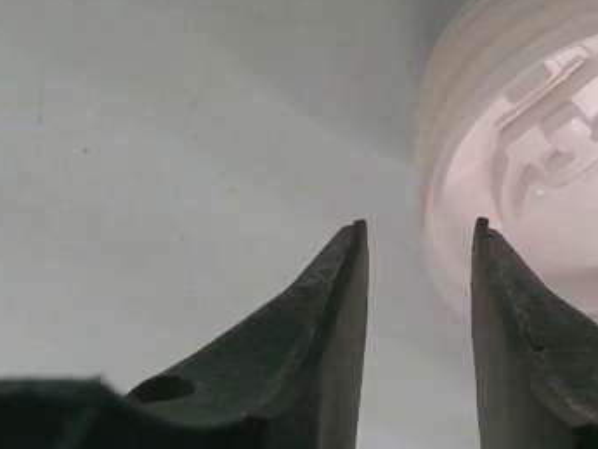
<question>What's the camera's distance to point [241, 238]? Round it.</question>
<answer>about 25 cm</answer>
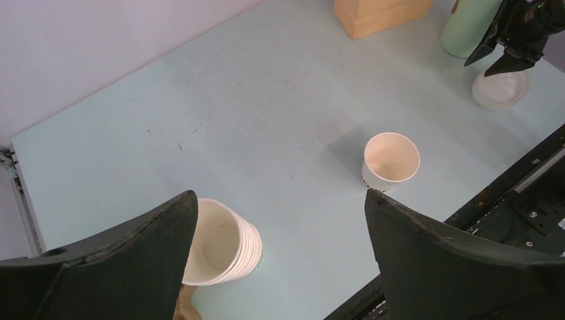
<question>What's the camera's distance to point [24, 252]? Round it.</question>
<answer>about 56 cm</answer>
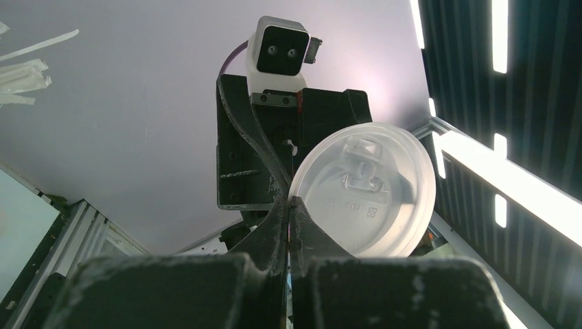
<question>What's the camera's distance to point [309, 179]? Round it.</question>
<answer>about 15 cm</answer>
